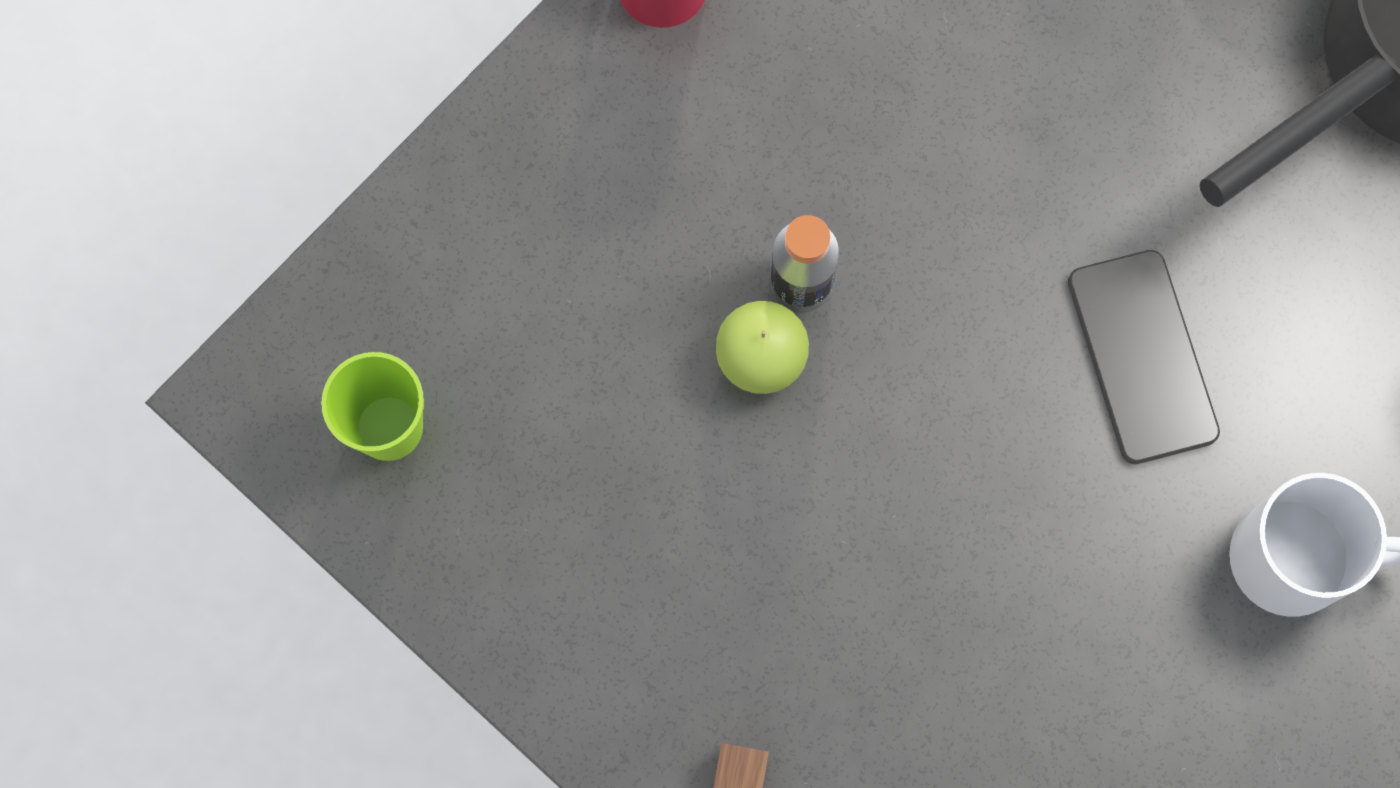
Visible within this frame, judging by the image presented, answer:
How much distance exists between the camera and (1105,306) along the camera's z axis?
1.575 meters

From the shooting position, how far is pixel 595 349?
157.8 centimetres

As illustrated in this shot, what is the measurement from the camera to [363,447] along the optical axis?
148.1 centimetres

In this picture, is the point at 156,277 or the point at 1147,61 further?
the point at 156,277

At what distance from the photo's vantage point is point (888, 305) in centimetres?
158.4

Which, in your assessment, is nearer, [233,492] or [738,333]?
[738,333]

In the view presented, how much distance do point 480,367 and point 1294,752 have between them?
62.1 cm

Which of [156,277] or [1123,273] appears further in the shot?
[156,277]

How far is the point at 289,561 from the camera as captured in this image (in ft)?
7.653

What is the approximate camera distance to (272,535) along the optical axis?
2.339 m

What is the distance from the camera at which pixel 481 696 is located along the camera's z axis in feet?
4.985

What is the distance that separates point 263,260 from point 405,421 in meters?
0.906

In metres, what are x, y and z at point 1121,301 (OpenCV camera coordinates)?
(0.299, -0.066, 1.576)

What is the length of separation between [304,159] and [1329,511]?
4.273 ft

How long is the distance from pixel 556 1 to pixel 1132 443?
0.529 m

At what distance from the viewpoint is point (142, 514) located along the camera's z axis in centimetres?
234.5

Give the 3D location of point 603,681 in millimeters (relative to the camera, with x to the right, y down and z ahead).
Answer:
(-66, 197, 1521)

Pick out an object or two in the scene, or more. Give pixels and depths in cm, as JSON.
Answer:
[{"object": "phone", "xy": [1143, 357], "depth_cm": 156.6}]
